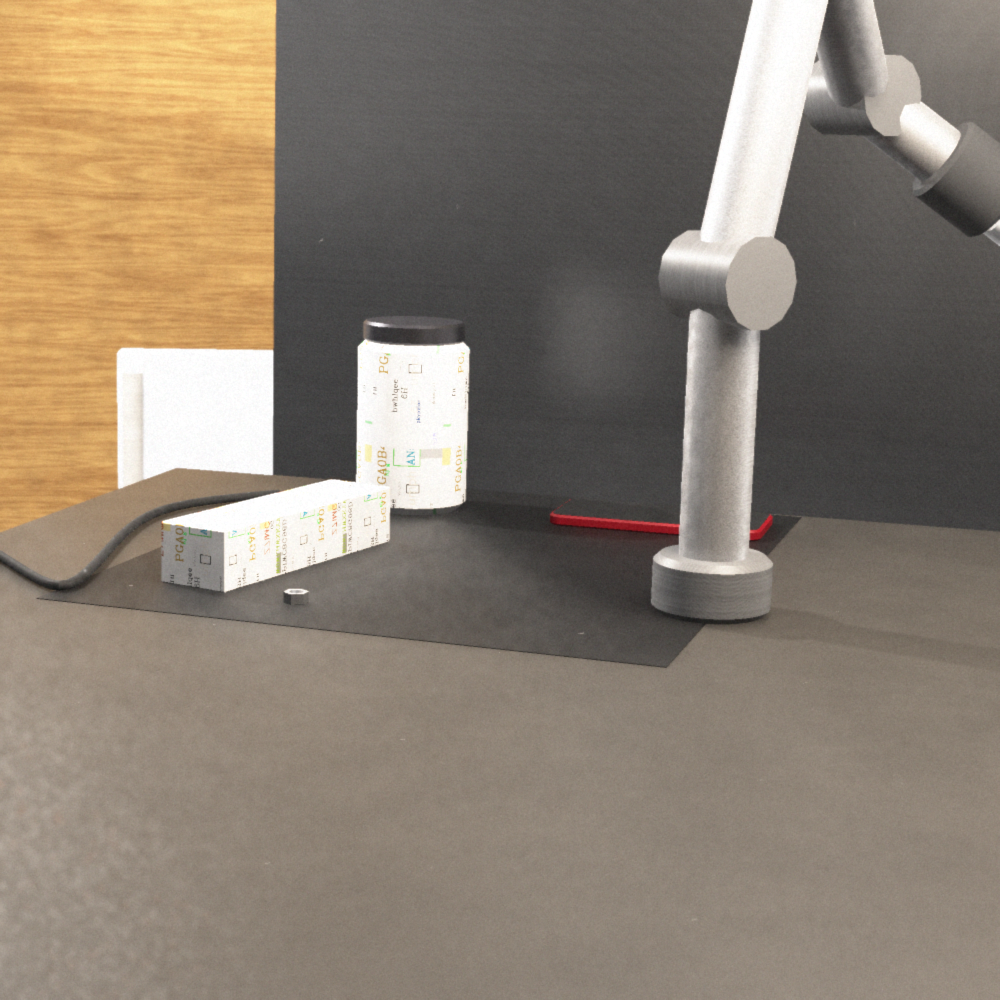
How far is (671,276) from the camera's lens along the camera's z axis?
1153 mm

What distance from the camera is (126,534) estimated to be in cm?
134.4

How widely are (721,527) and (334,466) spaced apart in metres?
0.752

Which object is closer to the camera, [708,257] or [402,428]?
[708,257]

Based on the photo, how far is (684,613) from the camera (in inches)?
45.66

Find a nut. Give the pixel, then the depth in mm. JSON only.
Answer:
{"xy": [296, 596], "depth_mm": 1175}

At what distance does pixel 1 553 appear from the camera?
4.147 feet

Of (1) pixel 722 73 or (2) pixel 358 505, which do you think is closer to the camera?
(2) pixel 358 505

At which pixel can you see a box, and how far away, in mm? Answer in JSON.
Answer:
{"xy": [273, 535], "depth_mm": 1239}

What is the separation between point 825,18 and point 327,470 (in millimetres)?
776

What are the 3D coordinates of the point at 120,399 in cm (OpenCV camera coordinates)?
(-51.2, -13.6, 267.0)

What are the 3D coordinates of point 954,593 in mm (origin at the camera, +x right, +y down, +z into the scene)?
(289, 59, 1259)

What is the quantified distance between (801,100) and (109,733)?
0.536 metres

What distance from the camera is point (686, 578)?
115.6 cm

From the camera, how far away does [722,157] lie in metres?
1.142

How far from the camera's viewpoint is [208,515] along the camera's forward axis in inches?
48.77

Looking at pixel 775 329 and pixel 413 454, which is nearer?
pixel 413 454

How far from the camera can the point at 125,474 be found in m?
2.681

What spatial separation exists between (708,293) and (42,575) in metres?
0.450
